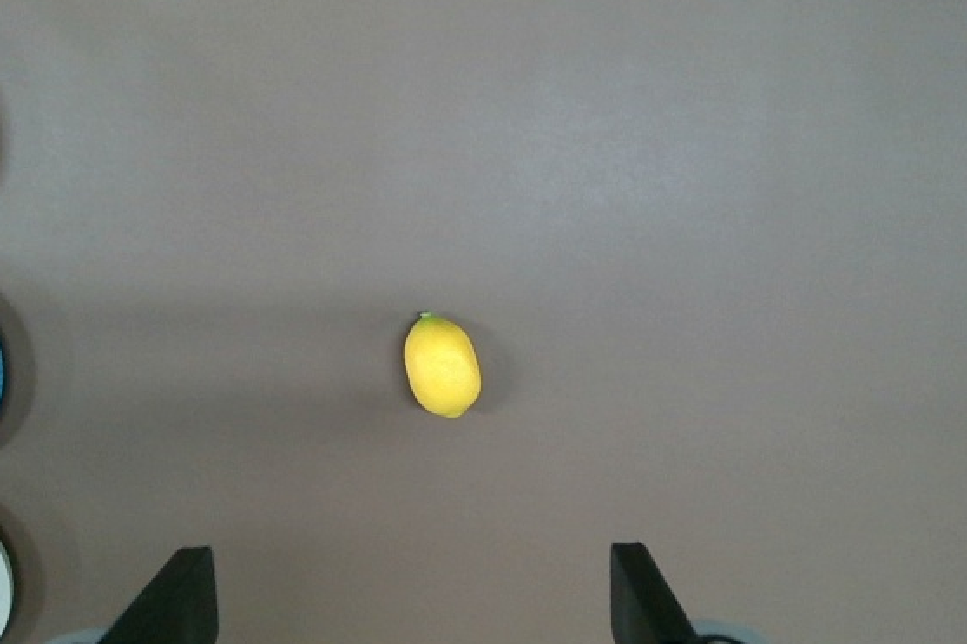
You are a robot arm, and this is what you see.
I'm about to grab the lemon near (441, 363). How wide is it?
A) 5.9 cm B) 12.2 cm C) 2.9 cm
A) 5.9 cm
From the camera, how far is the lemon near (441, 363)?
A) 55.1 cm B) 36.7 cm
A) 55.1 cm
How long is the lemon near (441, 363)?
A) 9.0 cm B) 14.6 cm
A) 9.0 cm
